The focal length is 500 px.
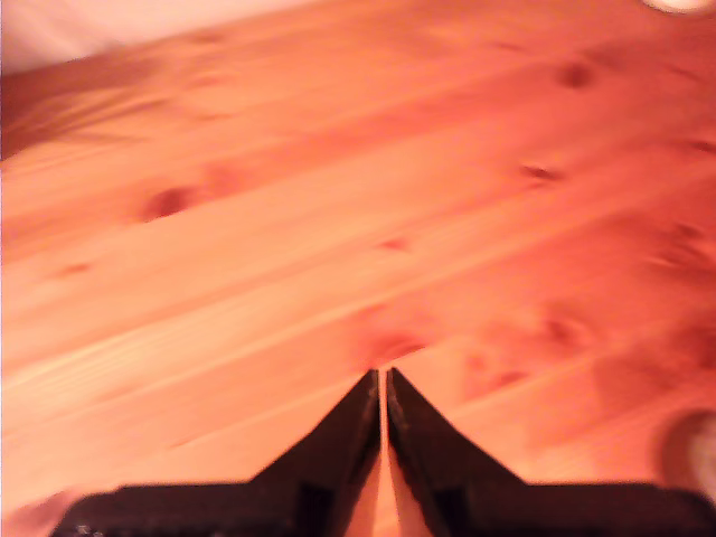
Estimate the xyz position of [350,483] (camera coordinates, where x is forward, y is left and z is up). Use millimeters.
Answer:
(78, 2, -32)

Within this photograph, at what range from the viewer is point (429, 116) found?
0.47m

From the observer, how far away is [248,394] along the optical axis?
0.34 metres

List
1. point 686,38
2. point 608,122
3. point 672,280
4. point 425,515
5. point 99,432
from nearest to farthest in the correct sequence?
point 425,515, point 99,432, point 672,280, point 608,122, point 686,38

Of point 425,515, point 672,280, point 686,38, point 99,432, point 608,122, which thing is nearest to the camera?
point 425,515

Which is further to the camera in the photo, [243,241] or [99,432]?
[243,241]

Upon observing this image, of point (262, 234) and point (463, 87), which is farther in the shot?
point (463, 87)

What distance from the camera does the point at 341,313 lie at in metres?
0.38

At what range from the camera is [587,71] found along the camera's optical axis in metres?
0.51

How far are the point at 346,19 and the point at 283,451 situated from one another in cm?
44.7

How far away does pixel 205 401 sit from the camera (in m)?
0.34

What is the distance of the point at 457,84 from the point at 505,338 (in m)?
0.27

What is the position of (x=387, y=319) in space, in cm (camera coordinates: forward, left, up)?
(37.3, -2.0, -3.5)

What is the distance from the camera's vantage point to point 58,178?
437 millimetres

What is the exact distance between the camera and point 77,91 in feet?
1.61

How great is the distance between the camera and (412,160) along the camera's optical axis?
44.9 cm

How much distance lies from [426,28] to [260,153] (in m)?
0.24

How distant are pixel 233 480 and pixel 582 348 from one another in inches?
9.98

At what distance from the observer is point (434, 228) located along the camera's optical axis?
0.41 m

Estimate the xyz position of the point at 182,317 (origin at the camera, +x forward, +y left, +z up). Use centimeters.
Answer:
(37.3, 13.1, -3.3)

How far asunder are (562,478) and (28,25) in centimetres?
58.3

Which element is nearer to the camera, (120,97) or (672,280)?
(672,280)
